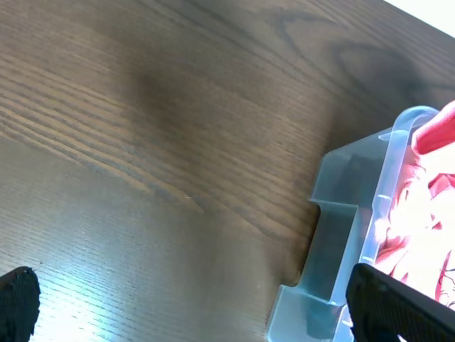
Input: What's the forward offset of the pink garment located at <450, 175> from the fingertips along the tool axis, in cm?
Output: I'd say 15.3 centimeters.
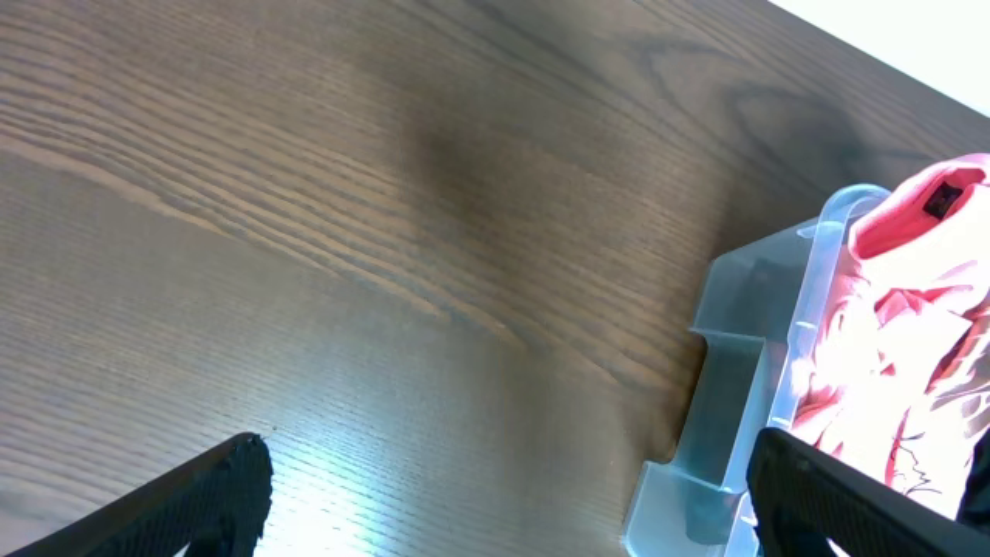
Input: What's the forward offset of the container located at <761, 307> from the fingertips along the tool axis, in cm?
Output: I'd say 20.6 centimeters.
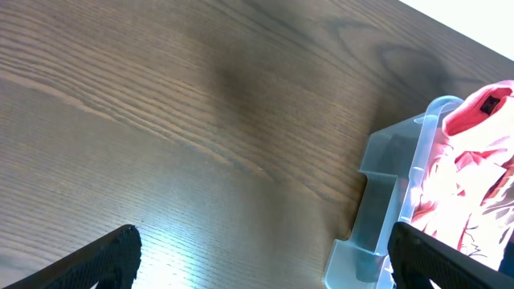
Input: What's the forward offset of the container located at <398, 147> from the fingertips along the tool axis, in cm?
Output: I'd say 21.8 centimeters.
